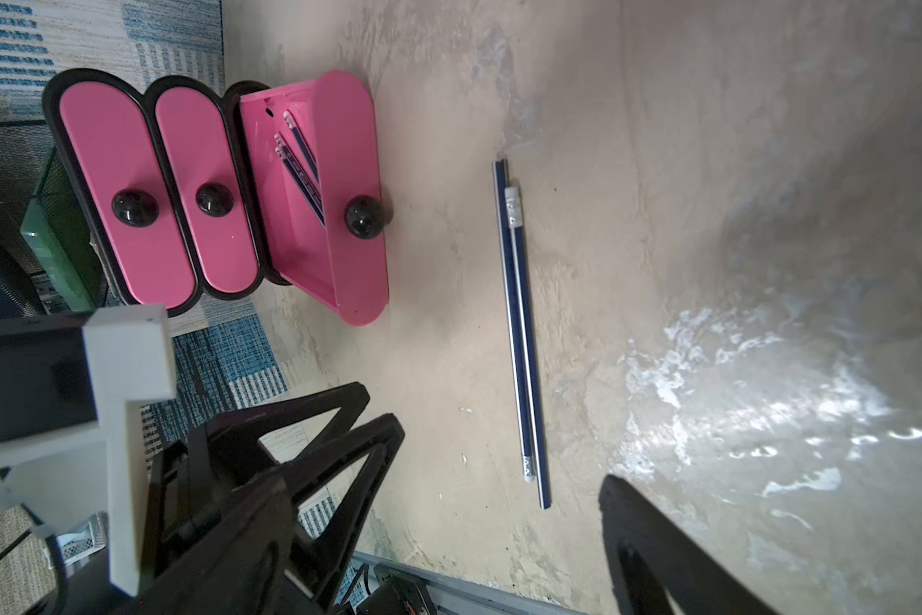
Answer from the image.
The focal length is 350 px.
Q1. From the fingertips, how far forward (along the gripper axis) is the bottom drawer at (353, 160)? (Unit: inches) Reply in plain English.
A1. The forward distance from the fingertips along the tool axis to the bottom drawer at (353, 160) is 8.4 in.

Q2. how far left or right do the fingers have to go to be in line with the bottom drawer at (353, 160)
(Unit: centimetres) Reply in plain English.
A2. With respect to the gripper tips, the lateral displacement of the bottom drawer at (353, 160) is 7.0 cm to the left.

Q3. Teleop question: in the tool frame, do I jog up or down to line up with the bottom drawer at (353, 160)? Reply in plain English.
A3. In the end effector's frame, pointing straight at the bottom drawer at (353, 160) requires the gripper to move up.

